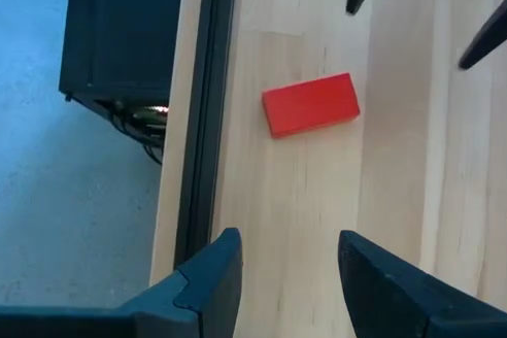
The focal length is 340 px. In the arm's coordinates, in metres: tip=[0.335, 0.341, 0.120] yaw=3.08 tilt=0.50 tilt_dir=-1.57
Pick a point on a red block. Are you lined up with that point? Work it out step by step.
Red block: pixel (310, 103)
Going straight down, the gripper lands at: (284, 242)
Error right in the picture ~ 0.018 m
Error up in the picture ~ 0.090 m
Picture right, in the arm's axes = (cos(yaw), sin(yaw)) = (cos(3.08), sin(3.08)) = (-0.998, 0.062)
Picture up, in the arm's axes = (-sin(yaw), cos(yaw)) = (-0.062, -0.998)
Move = error right * picture right + error up * picture up = 0.018 * (-0.998, 0.062) + 0.090 * (-0.062, -0.998) = (-0.024, -0.089) m
New position = tip + move = (0.335, 0.341) + (-0.024, -0.089) = (0.311, 0.252) m
Length of the move = sqrt((-0.024)**2 + (-0.089)**2) = 0.092 m
Lined up (within 0.02 m)? 0.092 >= 0.02, so no
